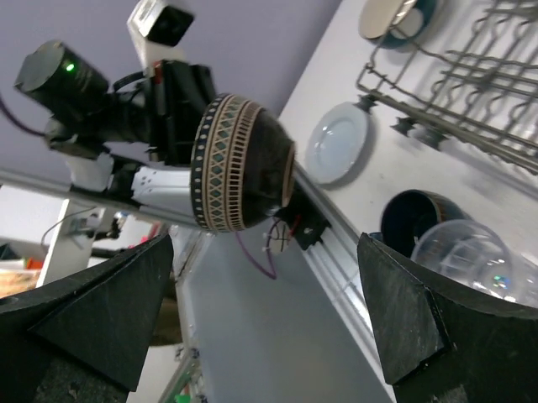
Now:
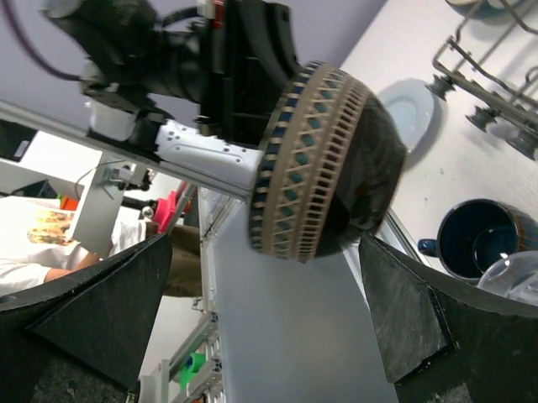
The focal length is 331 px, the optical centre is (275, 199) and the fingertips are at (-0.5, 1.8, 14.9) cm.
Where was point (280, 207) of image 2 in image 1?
[210, 191]
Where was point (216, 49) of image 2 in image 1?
[159, 98]
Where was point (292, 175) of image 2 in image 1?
[214, 169]
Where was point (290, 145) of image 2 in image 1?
[210, 150]
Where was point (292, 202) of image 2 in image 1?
[217, 187]
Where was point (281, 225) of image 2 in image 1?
[214, 203]
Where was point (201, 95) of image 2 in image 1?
[149, 134]
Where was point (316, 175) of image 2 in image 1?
[229, 167]
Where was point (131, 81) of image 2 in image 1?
[90, 132]
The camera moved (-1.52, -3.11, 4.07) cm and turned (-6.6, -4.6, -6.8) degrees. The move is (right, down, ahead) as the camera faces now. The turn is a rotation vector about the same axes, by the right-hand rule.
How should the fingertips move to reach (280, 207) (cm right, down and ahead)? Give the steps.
In image 1: (210, 191)
Lens distortion: small
Corrected for the turn = (210, 191) rotated by (6.6, 4.6, 6.8) degrees = (240, 147)
Parallax in y = 147 − 207 = -60 px
Pixels from centre = 147 − 199 = -52 px
Depth = (focal length × move down − pixels from centre × move ahead) ÷ parallax = (331 × (-3.11) − (-52) × 4.07) ÷ (-60) = (-1029.41 − (-211.64)) ÷ (-60) = -817.77 ÷ (-60) = 13.6 cm
Right of the camera = (x − centre x) × depth ÷ focal length = (280 − 275) × 13.6 ÷ 331 = 0.2 cm
Down from the camera = (y − centre y) × depth ÷ focal length = (207 − 199) × 13.6 ÷ 331 = 0.3 cm
Offset = (right, down, depth) − fingertips = (0.2, 0.3, 13.6) − (-0.5, 1.8, 14.9) = (0.7, -1.5, -1.3) cm
Is that point where the fingertips would close? no
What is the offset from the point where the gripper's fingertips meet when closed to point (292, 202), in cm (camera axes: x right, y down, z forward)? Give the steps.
In image 1: (217, 187)
Lens distortion: small
Corrected for the turn = (217, 187) rotated by (6.6, 4.6, 6.8) degrees = (248, 144)
Parallax in y = 144 − 202 = -58 px
Pixels from centre = 144 − 199 = -55 px
Depth = (focal length × move down − pixels from centre × move ahead) ÷ parallax = (331 × (-3.11) − (-55) × 4.07) ÷ (-58) = (-1029.41 − (-223.85)) ÷ (-58) = -805.56 ÷ (-58) = 13.9 cm
Right of the camera = (x − centre x) × depth ÷ focal length = (292 − 275) × 13.9 ÷ 331 = 0.7 cm
Down from the camera = (y − centre y) × depth ÷ focal length = (202 − 199) × 13.9 ÷ 331 = 0.1 cm
Offset = (right, down, depth) − fingertips = (0.7, 0.1, 13.9) − (-0.5, 1.8, 14.9) = (1.2, -1.7, -1.0) cm
Is that point where the fingertips would close? no
